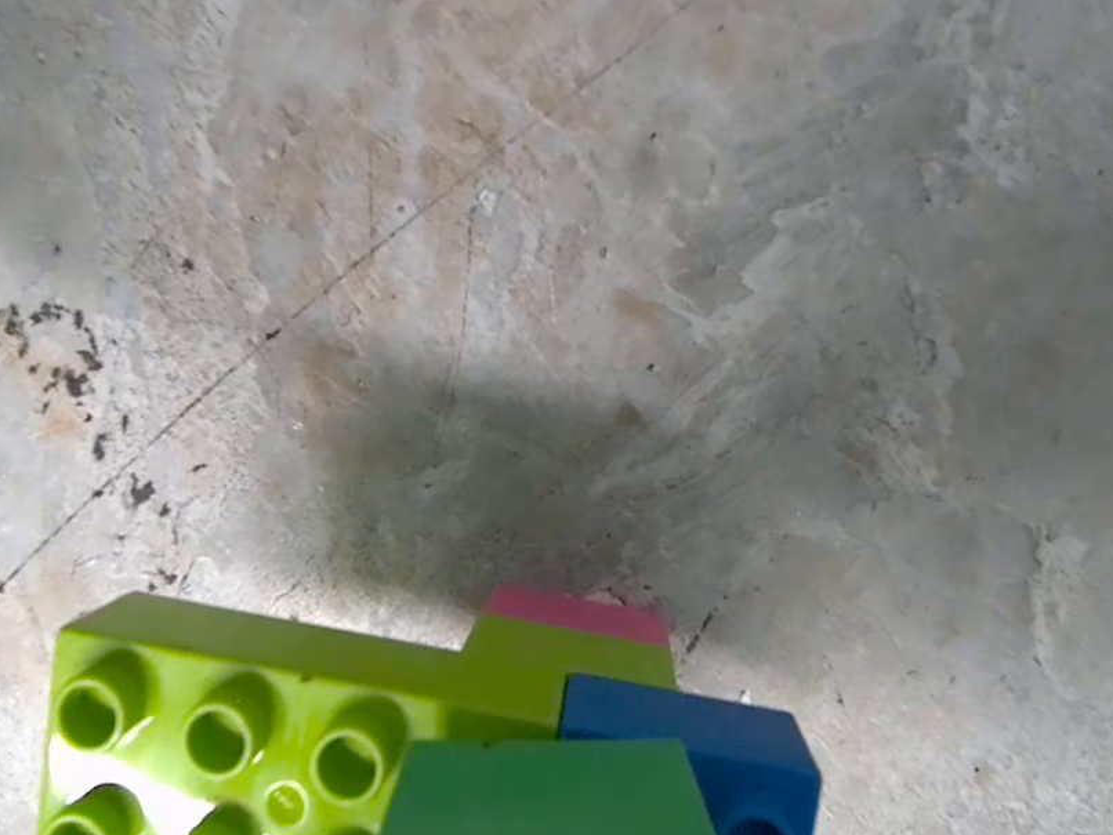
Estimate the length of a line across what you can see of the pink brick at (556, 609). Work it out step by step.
Physical span ≈ 3.0 cm
Endpoints: (491, 597), (668, 631)
Span in pixels = √((668 − 491)² + (631 − 597)²) = 180 px
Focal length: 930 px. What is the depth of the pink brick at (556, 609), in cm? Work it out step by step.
Distance = focal length × physical span ÷ span in pixels = 930 × 3.0 ÷ 180 = 15.5 cm
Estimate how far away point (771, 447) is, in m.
0.164
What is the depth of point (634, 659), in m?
0.140
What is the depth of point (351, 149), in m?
0.162
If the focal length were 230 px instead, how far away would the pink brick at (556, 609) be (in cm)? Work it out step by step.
Distance = focal length × physical span ÷ span in pixels = 230 × 3.0 ÷ 180 = 3.8 cm
